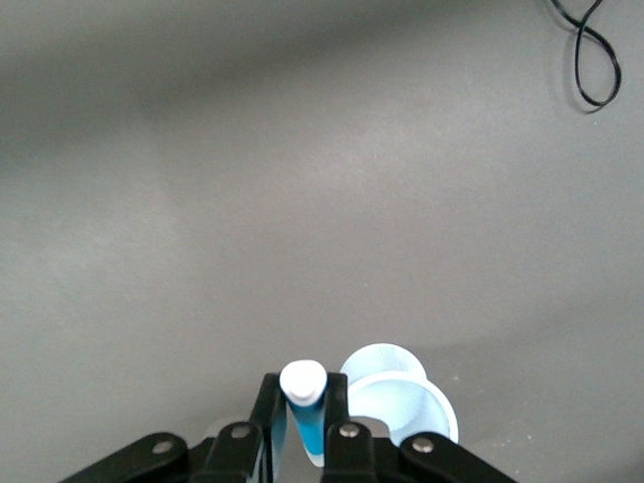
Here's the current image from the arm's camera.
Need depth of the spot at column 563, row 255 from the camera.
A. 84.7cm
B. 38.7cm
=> B.
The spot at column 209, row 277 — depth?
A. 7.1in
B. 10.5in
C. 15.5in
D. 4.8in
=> C.
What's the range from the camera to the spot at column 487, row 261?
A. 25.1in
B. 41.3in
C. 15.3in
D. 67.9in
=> C.
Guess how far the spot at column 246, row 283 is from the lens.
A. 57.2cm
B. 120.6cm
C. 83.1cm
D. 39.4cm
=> D.
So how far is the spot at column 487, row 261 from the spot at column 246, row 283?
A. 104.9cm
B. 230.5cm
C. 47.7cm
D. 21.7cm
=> D.
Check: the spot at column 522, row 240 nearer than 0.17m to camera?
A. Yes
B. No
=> B.
